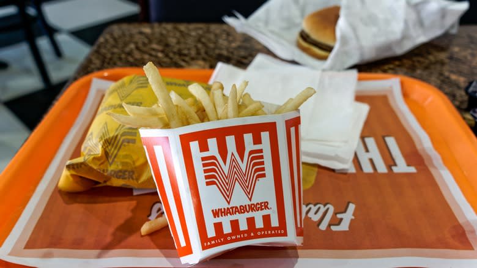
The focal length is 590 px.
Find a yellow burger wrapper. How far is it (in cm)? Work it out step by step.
Pixel: (117, 140)
Edges: (84, 190), (163, 78)
Span in the image = √((163 − 84)² + (190 − 78)²) = 137 px
Real span ≈ 11.9 cm
Depth = focal length × real span ÷ span in the image = 590 × 11.9 ÷ 137 = 51.2 cm
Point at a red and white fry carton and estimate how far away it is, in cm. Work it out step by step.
Pixel: (229, 183)
Edges: (156, 185), (301, 180)
Span in the image = √((301 − 156)² + (185 − 180)²) = 145 px
Real span ≈ 10.6 cm
Depth = focal length × real span ÷ span in the image = 590 × 10.6 ÷ 145 = 43.1 cm
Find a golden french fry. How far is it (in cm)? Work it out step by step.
Pixel: (162, 94)
Edges: (147, 62), (177, 126)
Span in the image = √((177 − 147)² + (126 − 62)²) = 71 px
Real span ≈ 5.1 cm
Depth = focal length × real span ÷ span in the image = 590 × 5.1 ÷ 71 = 42.4 cm
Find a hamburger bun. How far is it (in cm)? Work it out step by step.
Pixel: (319, 32)
Edges: (309, 54), (331, 6)
Span in the image = √((331 − 309)² + (54 − 6)²) = 53 px
Real span ≈ 6.4 cm
Depth = focal length × real span ÷ span in the image = 590 × 6.4 ÷ 53 = 71.2 cm
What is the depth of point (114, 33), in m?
0.814
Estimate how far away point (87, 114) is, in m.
0.621
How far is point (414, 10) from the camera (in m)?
0.735
